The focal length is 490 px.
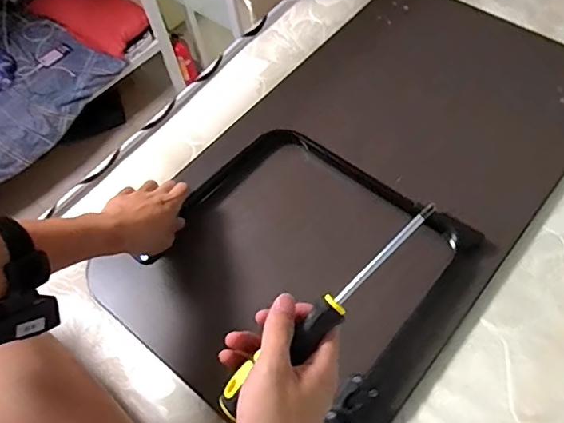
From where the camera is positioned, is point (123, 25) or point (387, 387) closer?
point (387, 387)

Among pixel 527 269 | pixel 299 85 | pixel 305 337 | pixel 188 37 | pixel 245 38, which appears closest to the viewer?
pixel 305 337

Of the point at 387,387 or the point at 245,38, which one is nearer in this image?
the point at 387,387

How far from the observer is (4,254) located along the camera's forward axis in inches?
15.21

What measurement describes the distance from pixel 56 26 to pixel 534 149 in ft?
8.10

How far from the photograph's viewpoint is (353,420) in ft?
1.55

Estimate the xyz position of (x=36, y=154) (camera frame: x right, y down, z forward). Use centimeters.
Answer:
(-110.2, -25.2, 230.7)

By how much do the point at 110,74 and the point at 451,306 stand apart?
7.374ft

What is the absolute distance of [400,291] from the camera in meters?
0.53

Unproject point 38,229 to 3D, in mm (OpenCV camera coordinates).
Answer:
(-205, 16, 431)

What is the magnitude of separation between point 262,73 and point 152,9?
1954 millimetres

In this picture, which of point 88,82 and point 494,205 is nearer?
point 494,205

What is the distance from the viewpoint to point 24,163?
7.483 feet

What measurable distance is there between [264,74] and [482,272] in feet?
1.40

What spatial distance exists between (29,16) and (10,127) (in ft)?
2.02

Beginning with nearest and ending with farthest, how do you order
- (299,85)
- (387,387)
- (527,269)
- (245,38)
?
(387,387) → (527,269) → (299,85) → (245,38)

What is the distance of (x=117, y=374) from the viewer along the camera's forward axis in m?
0.54

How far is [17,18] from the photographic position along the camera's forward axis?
241.9 centimetres

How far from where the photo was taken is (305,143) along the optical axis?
0.66m

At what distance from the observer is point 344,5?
825 millimetres

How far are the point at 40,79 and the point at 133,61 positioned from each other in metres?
0.43

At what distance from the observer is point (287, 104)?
2.312 feet

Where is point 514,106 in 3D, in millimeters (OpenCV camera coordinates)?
(317, -143, 667)
